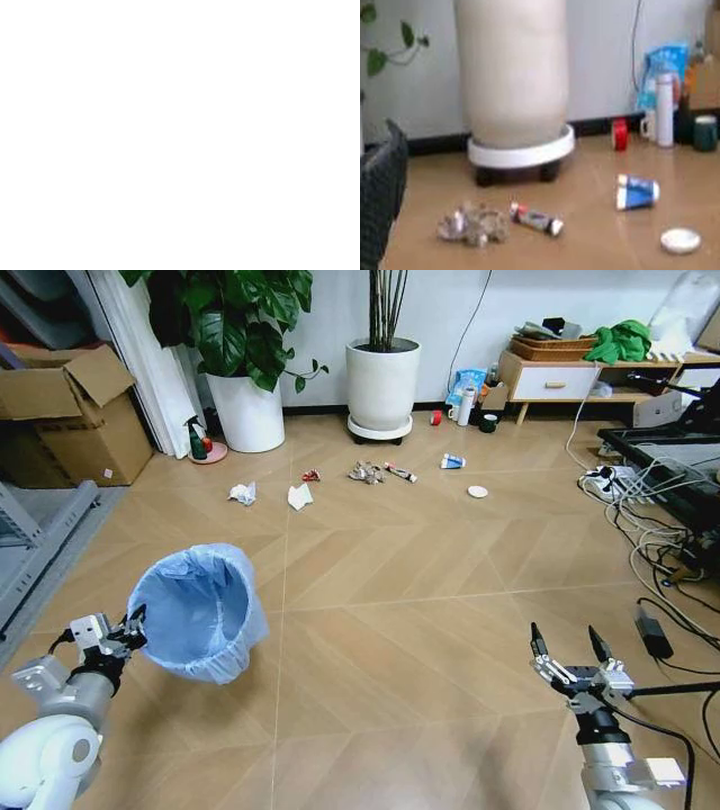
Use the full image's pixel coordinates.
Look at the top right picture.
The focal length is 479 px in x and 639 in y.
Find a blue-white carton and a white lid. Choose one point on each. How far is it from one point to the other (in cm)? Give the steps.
Blue-white carton: pixel (636, 191), depth ≈ 139.7 cm
White lid: pixel (680, 239), depth ≈ 116.8 cm
Offset in the image plane ≈ 10.2 cm
Depth offset = 139.7 - 116.8 = 22.9 cm
Distance = √(offset in the image plane² + depth offset²) = √(10.2² + 22.9²) = 25.1 cm
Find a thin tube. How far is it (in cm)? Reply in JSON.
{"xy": [536, 218], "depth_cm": 133.9}
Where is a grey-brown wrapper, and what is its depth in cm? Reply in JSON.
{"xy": [473, 224], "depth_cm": 128.7}
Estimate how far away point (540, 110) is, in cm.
161.1
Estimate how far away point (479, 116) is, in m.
1.64
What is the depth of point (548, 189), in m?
1.62
